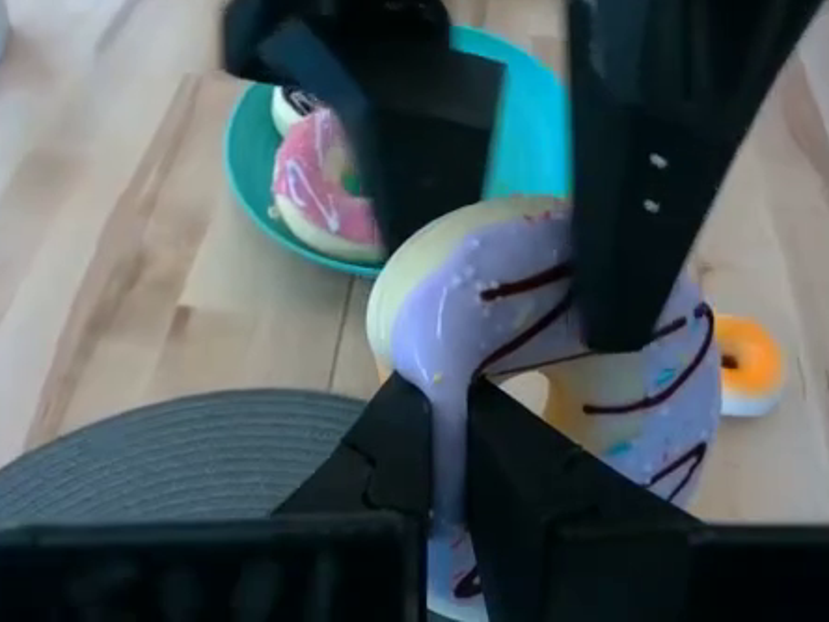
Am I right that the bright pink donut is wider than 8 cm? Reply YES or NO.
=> NO
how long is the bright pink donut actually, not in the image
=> About 7.2 cm.
